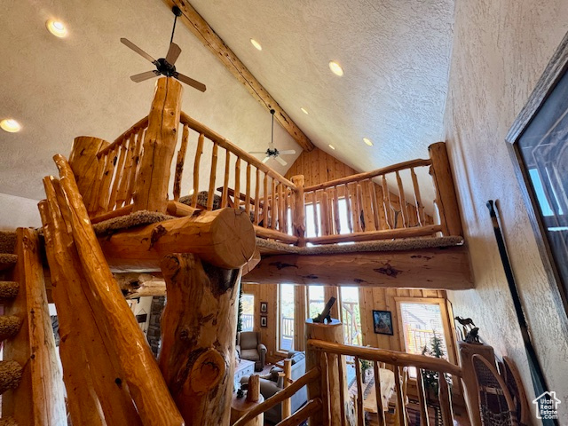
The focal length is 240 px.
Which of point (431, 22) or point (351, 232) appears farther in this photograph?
point (351, 232)

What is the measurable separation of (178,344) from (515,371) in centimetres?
138

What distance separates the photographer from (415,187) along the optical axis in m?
2.37

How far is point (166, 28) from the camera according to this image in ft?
13.5

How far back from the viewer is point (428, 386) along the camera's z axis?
4.58m

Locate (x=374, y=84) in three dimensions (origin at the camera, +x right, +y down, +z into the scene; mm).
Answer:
(1030, -1466, 2777)

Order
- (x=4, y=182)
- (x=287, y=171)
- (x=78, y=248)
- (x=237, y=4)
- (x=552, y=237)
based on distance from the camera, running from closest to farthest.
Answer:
(x=552, y=237) → (x=78, y=248) → (x=237, y=4) → (x=4, y=182) → (x=287, y=171)

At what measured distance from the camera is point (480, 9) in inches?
41.4

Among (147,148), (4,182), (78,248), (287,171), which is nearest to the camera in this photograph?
(78,248)

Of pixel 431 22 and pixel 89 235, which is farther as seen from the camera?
pixel 431 22

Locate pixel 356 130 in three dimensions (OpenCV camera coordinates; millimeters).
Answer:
(1276, -1448, 4285)

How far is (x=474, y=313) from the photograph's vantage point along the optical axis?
2.07 m

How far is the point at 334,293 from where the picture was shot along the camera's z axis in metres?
6.58

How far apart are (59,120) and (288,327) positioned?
24.0 feet

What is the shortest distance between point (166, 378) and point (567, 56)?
123cm

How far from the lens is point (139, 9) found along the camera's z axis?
12.2ft

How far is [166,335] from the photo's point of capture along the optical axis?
742mm

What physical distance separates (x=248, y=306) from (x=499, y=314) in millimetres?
8137

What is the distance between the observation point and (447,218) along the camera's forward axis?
2150 mm

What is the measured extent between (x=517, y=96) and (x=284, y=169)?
7530 millimetres

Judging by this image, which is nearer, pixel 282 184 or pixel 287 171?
pixel 282 184

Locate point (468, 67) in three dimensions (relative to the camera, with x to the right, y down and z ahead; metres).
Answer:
(1.00, -0.79, 1.32)

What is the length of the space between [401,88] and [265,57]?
2.77 meters
